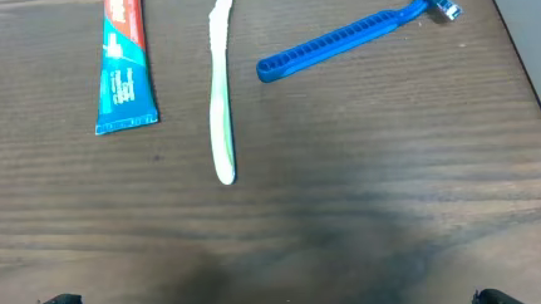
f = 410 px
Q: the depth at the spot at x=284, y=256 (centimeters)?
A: Roughly 17.9 cm from the viewpoint.
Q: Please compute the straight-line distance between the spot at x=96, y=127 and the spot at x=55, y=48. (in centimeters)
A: Around 7.6 cm.
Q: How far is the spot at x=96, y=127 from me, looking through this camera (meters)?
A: Depth: 0.227 m.
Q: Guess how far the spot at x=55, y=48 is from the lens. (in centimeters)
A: I'd estimate 26.2 cm.
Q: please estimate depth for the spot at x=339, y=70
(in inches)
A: 9.0 in.
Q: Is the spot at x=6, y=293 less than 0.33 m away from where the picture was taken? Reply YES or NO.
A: YES.
